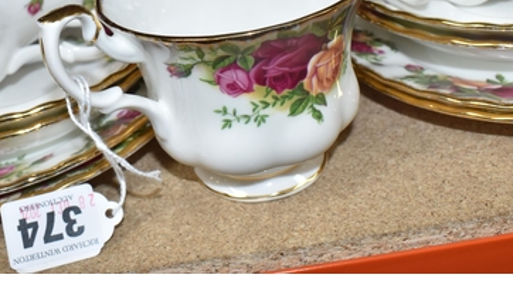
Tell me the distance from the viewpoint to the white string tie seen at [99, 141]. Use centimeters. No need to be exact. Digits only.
43
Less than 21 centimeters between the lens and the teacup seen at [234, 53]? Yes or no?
No
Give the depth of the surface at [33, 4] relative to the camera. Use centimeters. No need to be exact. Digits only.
48
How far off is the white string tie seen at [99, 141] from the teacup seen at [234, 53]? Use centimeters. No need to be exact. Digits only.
6
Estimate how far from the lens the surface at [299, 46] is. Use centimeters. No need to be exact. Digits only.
41
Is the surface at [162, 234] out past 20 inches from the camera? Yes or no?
No
